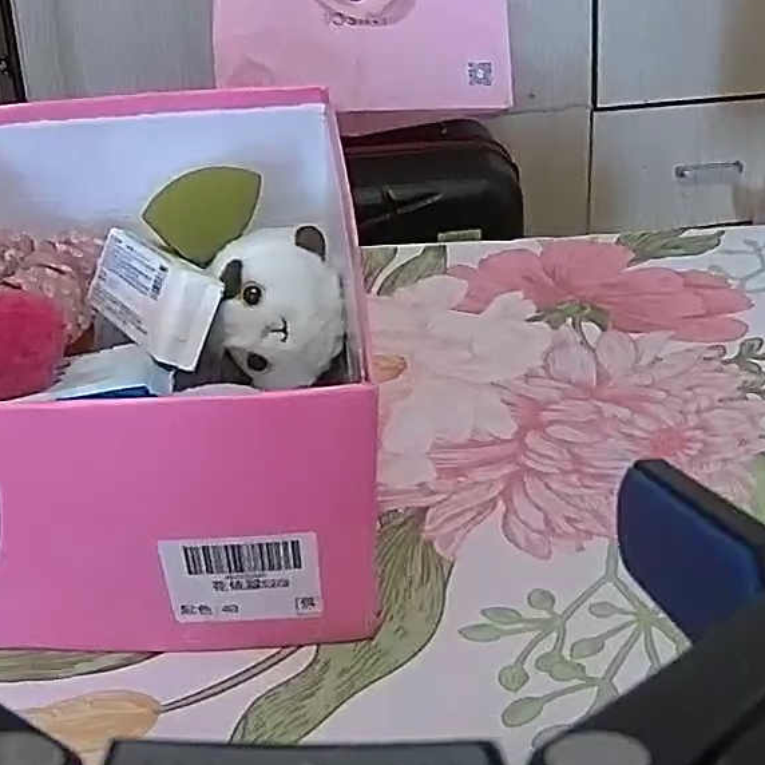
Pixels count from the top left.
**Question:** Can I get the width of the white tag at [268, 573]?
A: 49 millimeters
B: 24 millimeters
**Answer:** A

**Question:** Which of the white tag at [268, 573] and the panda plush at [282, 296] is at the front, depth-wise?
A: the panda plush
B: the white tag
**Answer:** B

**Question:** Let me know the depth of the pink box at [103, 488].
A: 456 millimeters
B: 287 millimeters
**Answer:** B

